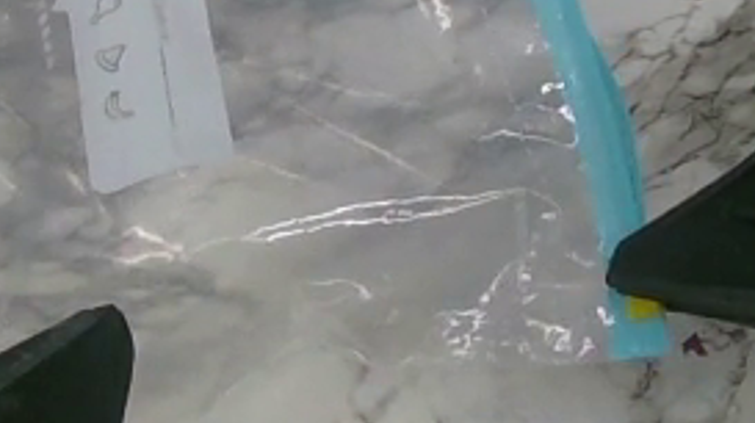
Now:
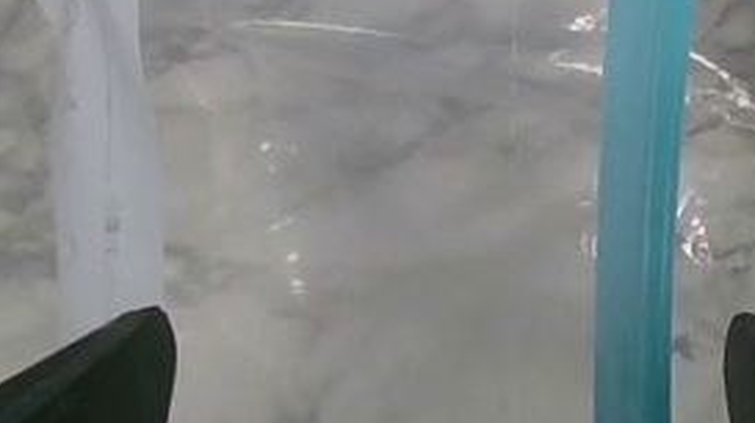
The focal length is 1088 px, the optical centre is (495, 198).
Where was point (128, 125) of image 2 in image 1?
[190, 195]
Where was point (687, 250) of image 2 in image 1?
hidden
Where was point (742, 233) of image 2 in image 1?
hidden
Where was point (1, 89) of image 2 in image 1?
[77, 173]
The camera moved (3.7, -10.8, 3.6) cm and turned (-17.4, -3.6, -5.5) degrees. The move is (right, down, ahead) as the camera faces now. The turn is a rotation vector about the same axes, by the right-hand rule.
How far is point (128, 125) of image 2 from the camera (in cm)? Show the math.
Match in image 1: (190, 195)
Lens distortion: small
Without the rotation = (190, 195) rotated by (17.4, 3.6, 5.5) degrees = (267, -171)
Disparity in y = -171 - 125 = -296 px
Pixels from centre = -171 - 198 = -369 px
Depth = (focal length * move down - pixels from centre * move ahead) / disparity = (1088 * (-10.8) - (-369) * 3.6) / (-296) = (-11750.4 - (-1328.4)) / (-296) = -10422 / (-296) = 35.2 cm
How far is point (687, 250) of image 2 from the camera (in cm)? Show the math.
Match in image 1: hidden, so can't triangulate
Depth by eye ~ 35.5 cm
